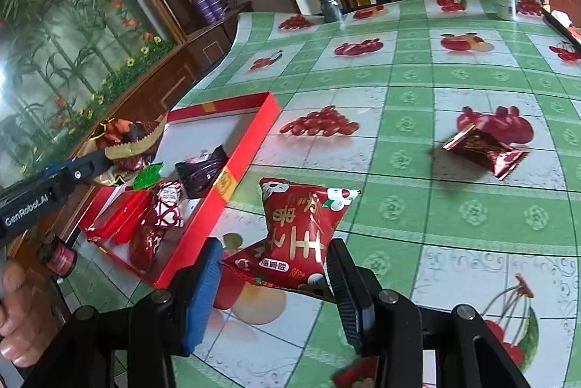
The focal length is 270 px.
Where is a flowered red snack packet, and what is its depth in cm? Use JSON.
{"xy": [303, 214], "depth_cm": 10.9}
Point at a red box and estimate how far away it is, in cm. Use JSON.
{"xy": [239, 113], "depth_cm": 38.7}
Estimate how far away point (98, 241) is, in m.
0.28
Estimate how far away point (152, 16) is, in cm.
122.1
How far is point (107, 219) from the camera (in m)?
0.31
